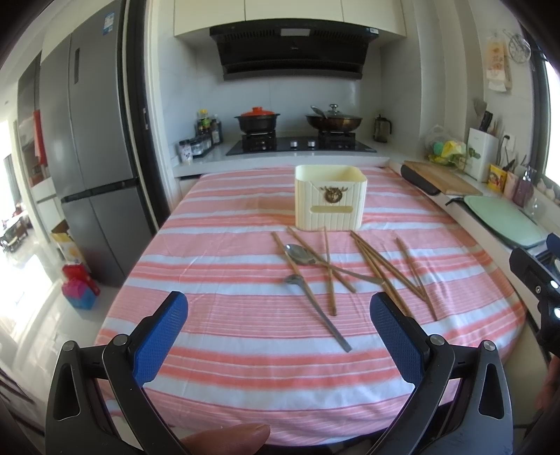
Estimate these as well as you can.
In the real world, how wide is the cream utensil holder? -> 15.5 centimetres
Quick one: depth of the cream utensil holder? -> 44.1 centimetres
